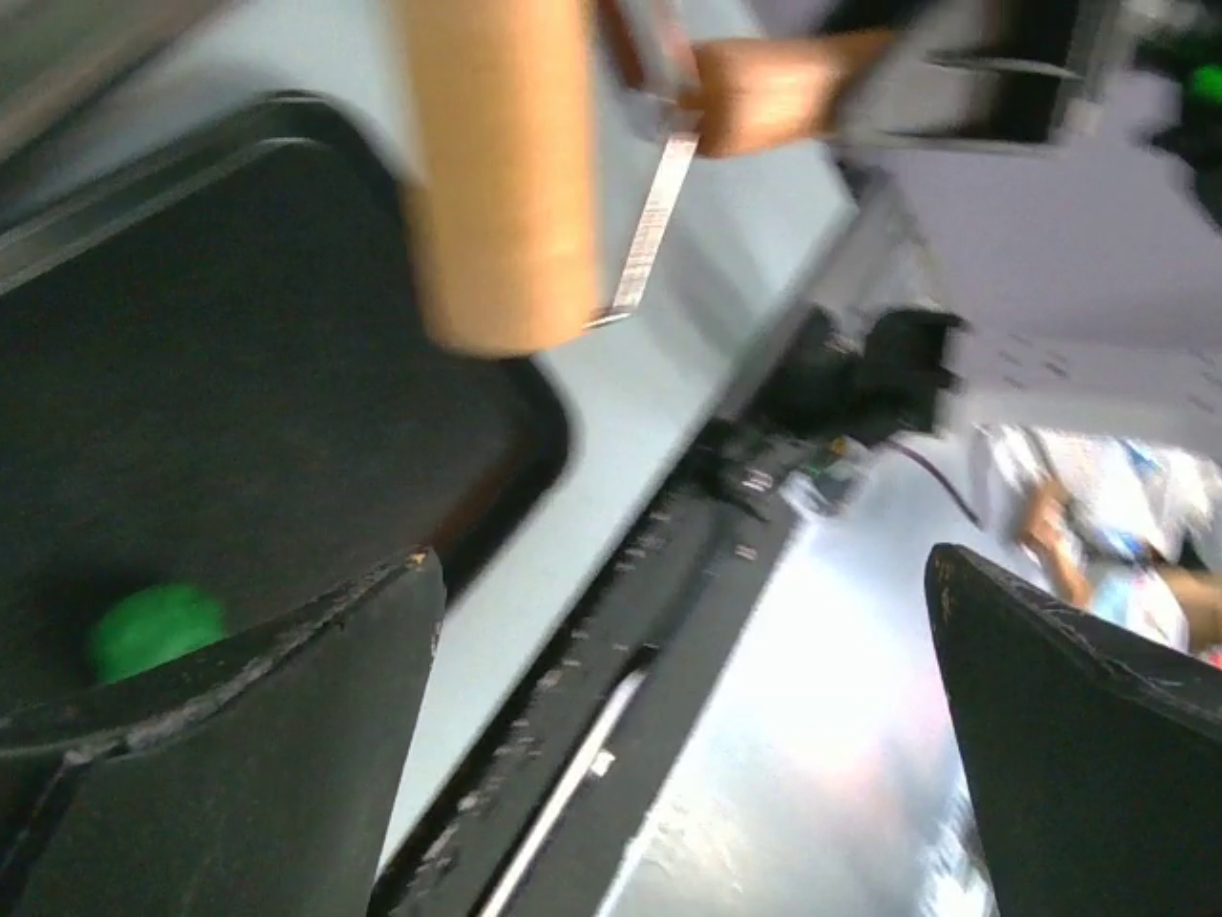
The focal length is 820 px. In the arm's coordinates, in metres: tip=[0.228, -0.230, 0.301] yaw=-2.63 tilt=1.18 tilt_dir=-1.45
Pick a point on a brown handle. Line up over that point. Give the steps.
Brown handle: pixel (506, 201)
Spot straight below the gripper: (223, 569)
Error right in the picture ≈ -0.015 m (as if seen from straight overhead; perspective puts the point's pixel right of the landing spot)
Error up in the picture ≈ 0.078 m
Picture right, in the arm's axes = (cos(yaw), sin(yaw)) = (cos(-2.63), sin(-2.63)) = (-0.872, -0.490)
Picture up, in the arm's axes = (-sin(yaw), cos(yaw)) = (0.490, -0.872)
Move = error right × picture right + error up × picture up = -0.015 × (-0.872, -0.490) + 0.078 × (0.490, -0.872) = (0.051, -0.061) m
Goal = tip + move = (0.228, -0.230) + (0.051, -0.061) = (0.279, -0.291) m
Distance to move = √(0.051² + (-0.061)²) = 0.080 m
Lined up to begin with (within 0.02 m)? 0.080 ≥ 0.02, so no
